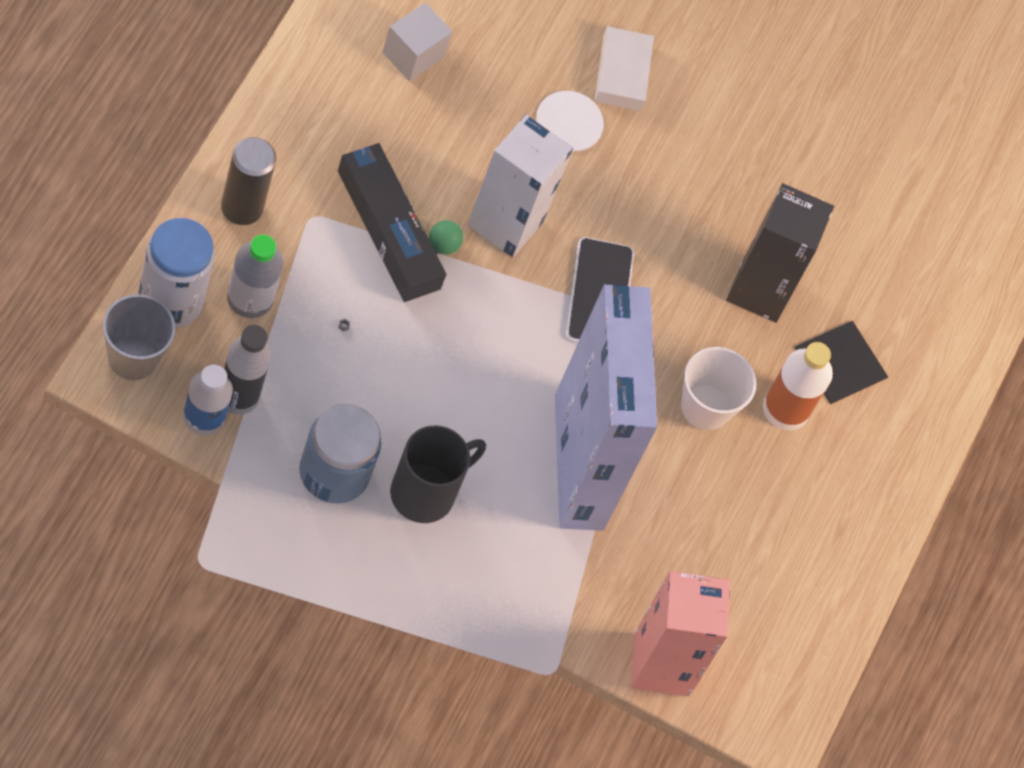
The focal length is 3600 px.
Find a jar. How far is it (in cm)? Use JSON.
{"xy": [178, 268], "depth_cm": 419.4}
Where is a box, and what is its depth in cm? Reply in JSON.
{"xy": [624, 68], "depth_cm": 457.0}
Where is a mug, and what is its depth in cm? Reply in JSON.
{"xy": [432, 472], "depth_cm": 429.8}
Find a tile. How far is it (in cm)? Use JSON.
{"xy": [848, 362], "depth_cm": 446.8}
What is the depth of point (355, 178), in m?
4.409
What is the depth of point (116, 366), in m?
4.255
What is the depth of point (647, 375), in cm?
407.7
